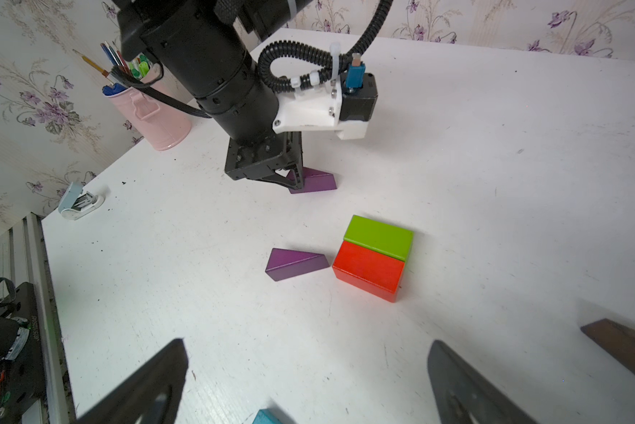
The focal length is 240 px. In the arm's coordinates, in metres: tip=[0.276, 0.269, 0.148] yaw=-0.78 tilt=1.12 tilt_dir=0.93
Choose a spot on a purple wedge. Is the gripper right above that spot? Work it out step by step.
Purple wedge: at (317, 181)
Going straight down, the gripper lands at: (347, 384)
Offset right in the image ~ -0.013 m
Offset up in the image ~ 0.205 m
Image right, in the arm's axes = (cos(yaw), sin(yaw)) = (cos(-0.78), sin(-0.78)) = (0.711, -0.703)
Image up, in the arm's axes = (-sin(yaw), cos(yaw)) = (0.703, 0.711)
Move = offset right * image right + offset up * image up = -0.013 * (0.711, -0.703) + 0.205 * (0.703, 0.711) = (0.135, 0.155) m
Target = tip + move = (0.276, 0.269) + (0.135, 0.155) = (0.411, 0.424) m
Distance to move = sqrt(0.135**2 + 0.155**2) = 0.206 m
Lined up (within 0.02 m)? 0.206 >= 0.02, so no
